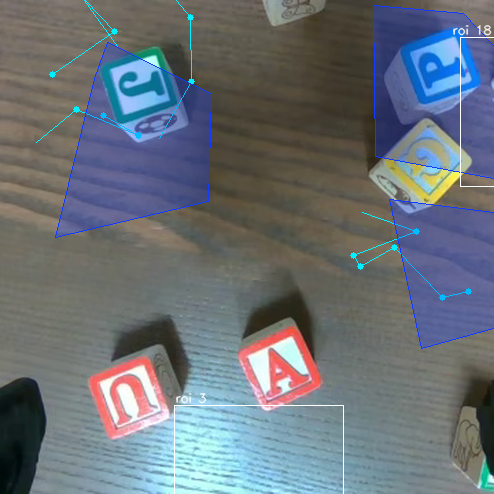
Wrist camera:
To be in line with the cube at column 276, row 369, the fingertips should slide 1 cm to the right.
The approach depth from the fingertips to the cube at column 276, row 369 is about 8 cm.
